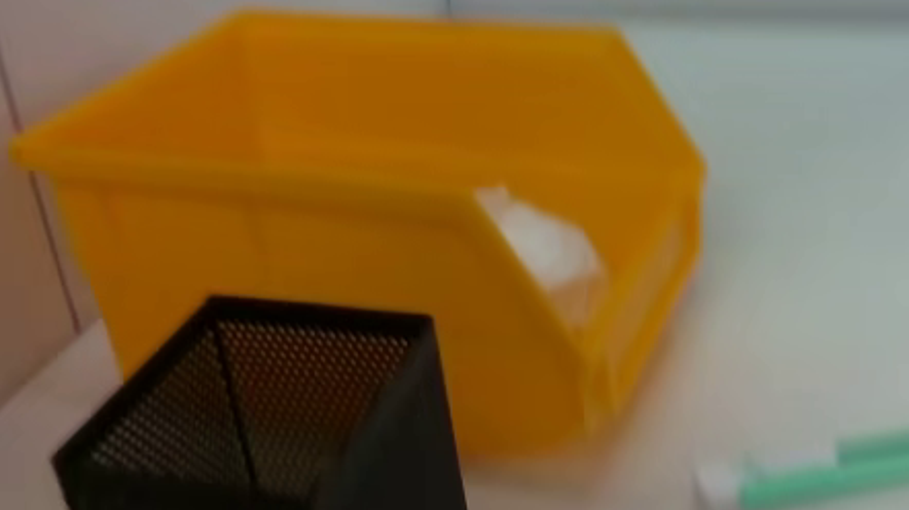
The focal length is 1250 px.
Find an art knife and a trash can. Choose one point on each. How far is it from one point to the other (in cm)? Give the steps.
Art knife: at (881, 461), depth ~ 41.3 cm
Trash can: at (358, 192), depth ~ 39.5 cm
Difference in the image plane ~ 19.1 cm
Depth difference = 41.3 - 39.5 = 1.8 cm
Total distance = sqrt(difference in the image plane**2 + depth difference**2) = sqrt(19.1**2 + 1.8**2) = 19.2 cm
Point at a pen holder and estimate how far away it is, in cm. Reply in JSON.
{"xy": [278, 447], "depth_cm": 37.5}
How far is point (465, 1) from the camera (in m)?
0.873
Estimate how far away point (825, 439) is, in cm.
44.0
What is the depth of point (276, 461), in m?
0.378
